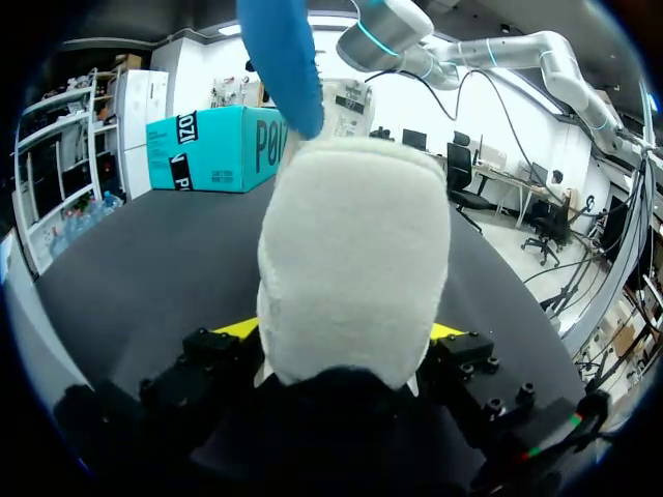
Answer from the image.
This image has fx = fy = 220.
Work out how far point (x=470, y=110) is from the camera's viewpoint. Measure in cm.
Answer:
Estimated at 239.7 cm.
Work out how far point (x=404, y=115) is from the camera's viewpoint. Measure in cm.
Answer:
Estimated at 258.5 cm.
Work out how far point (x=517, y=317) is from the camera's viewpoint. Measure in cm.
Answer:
Estimated at 15.5 cm.
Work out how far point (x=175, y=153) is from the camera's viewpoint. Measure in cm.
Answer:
Estimated at 32.1 cm.
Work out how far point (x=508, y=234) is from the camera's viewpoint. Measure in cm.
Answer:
Estimated at 233.5 cm.
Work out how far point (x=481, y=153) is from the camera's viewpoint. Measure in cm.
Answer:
Estimated at 254.2 cm.
